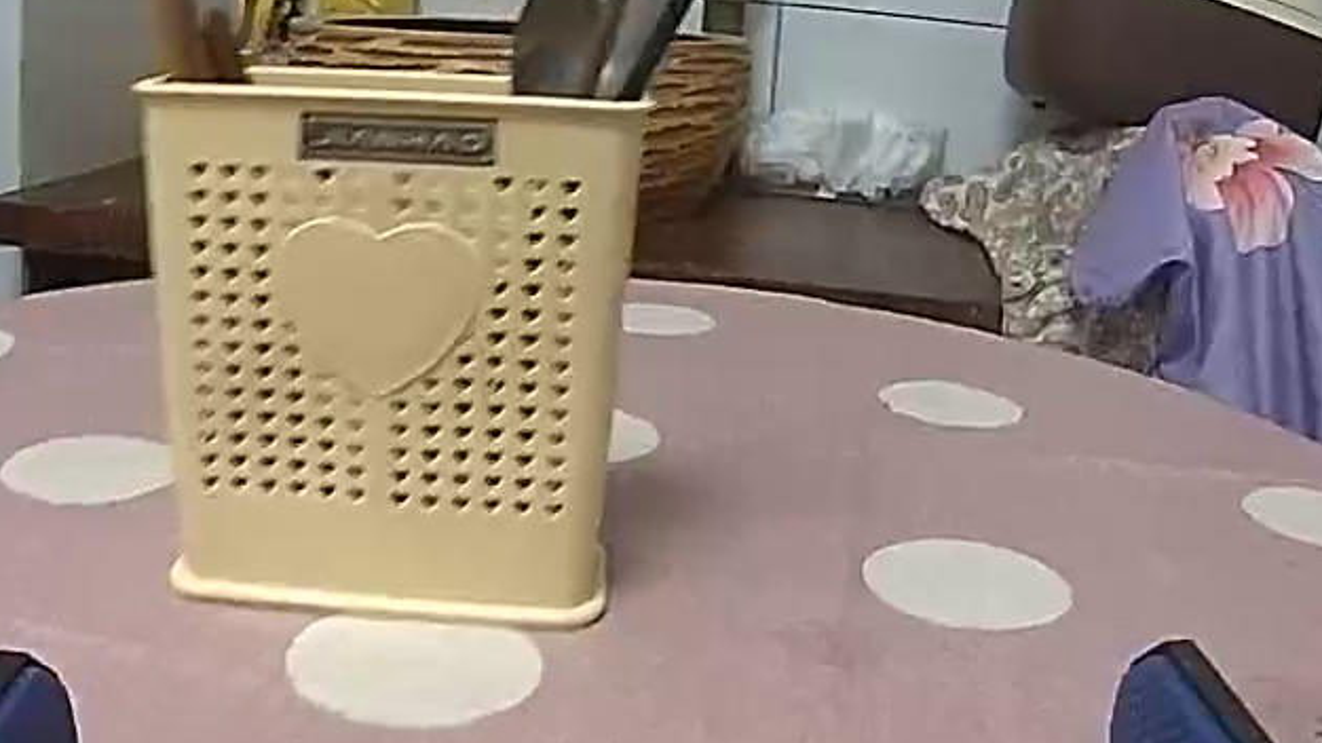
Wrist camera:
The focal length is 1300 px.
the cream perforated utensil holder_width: 13.0 cm
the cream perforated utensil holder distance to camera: 34.7 cm
